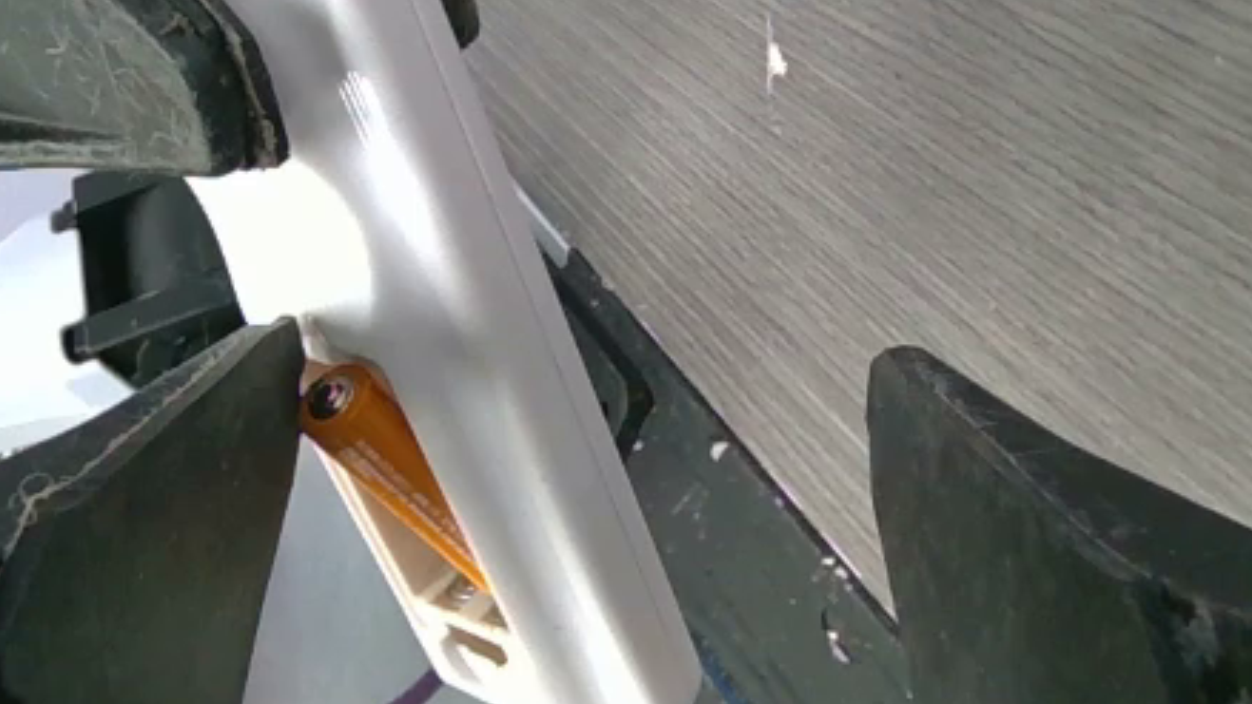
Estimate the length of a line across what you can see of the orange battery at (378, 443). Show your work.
True span ≈ 2.9 cm
Endpoints: (319, 377), (463, 538)
Span in the image = √((463 - 319)² + (538 - 377)²) = 216 px
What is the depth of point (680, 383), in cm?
38.6
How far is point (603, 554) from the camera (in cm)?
15.6
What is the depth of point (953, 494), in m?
0.112
